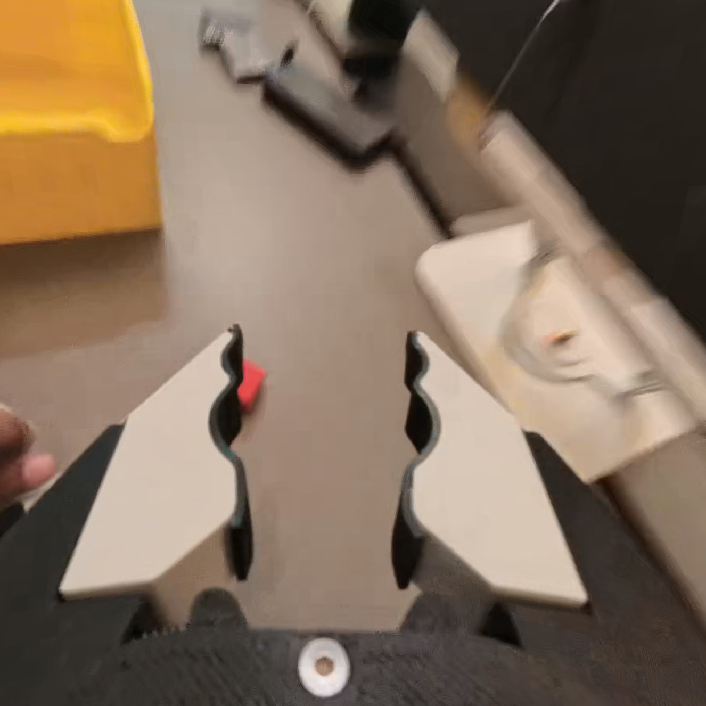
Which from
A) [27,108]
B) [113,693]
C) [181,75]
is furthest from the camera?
[181,75]

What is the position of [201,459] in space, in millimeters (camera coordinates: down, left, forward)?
(21, 30, 81)

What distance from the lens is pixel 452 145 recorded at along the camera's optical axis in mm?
477

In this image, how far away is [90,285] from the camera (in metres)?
0.303

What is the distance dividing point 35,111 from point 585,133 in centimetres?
42.1

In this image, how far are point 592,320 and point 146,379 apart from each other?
0.373m

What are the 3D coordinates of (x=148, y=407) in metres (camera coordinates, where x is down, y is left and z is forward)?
(0.012, 0.046, 0.093)

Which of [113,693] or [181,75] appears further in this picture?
[181,75]

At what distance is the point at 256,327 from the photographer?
32.2 cm

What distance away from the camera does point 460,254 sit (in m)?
0.401

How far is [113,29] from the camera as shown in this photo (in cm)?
37.0

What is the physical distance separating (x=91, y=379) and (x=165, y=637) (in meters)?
0.271

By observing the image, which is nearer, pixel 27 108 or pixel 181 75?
pixel 27 108

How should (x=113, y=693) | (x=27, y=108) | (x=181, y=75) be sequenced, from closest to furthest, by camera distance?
(x=113, y=693) < (x=27, y=108) < (x=181, y=75)

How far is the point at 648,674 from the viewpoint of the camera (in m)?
0.054

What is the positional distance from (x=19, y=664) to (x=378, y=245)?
370 millimetres

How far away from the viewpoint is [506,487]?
0.078m

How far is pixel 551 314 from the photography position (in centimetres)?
38.3

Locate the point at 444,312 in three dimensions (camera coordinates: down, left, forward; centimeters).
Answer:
(-3.3, -7.5, 36.6)

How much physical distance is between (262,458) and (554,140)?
0.830 ft

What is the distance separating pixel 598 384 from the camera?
1.209ft
